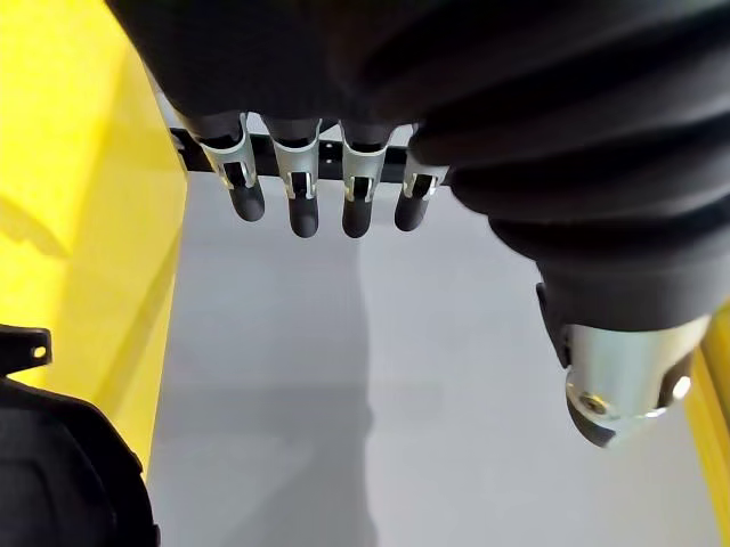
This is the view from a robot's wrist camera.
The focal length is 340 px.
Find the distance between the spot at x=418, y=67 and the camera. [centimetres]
Approximately 7.8 cm.
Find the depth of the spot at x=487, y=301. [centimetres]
Somewhere near 76.4 cm.
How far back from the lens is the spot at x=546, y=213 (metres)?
That's 0.102 m.
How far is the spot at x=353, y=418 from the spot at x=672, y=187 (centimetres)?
Around 61.2 cm.
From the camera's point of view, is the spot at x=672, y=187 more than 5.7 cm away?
yes
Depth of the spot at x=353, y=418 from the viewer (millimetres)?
That's 622 mm.
